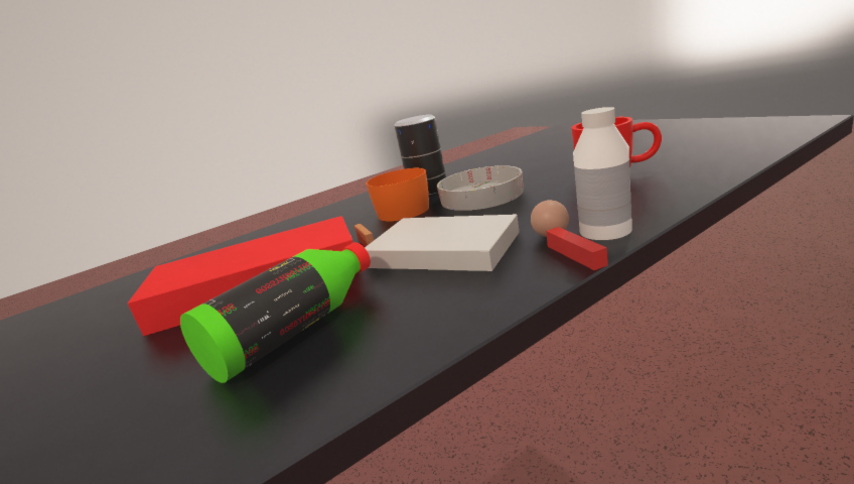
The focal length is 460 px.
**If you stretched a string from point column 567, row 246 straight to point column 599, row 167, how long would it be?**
3.2 in.

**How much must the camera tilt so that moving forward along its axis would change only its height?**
69°.

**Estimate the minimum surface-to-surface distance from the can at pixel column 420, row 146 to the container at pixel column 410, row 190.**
0.7 in.

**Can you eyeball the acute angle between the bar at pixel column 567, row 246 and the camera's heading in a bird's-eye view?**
15°.

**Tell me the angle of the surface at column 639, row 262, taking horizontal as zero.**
90°.

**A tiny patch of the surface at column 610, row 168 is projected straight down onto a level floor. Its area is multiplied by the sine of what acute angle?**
1°.

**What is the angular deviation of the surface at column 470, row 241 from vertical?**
90°.

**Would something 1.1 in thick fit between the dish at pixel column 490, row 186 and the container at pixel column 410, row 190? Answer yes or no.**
No.

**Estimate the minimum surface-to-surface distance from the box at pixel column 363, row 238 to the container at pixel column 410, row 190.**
2.3 in.

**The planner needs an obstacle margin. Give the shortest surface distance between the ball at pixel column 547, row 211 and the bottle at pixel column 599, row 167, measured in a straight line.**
0.4 in.

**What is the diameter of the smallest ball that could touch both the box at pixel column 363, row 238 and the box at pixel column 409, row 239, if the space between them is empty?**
0.8 in.

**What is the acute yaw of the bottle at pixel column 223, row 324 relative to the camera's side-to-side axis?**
52°.

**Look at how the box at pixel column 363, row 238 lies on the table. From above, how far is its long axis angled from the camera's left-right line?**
66°.

